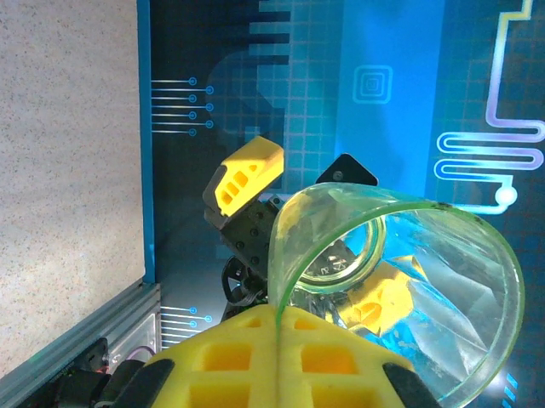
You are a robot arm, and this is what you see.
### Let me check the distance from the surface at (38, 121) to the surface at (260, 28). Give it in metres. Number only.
0.459

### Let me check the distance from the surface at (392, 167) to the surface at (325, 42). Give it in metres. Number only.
0.289

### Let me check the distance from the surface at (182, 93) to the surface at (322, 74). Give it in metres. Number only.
0.307

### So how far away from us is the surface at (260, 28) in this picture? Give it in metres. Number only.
0.689

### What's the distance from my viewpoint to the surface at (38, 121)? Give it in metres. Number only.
0.438

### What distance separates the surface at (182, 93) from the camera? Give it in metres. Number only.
0.732

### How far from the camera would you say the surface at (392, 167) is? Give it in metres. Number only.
0.689

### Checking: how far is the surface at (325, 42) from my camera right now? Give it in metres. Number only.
0.674

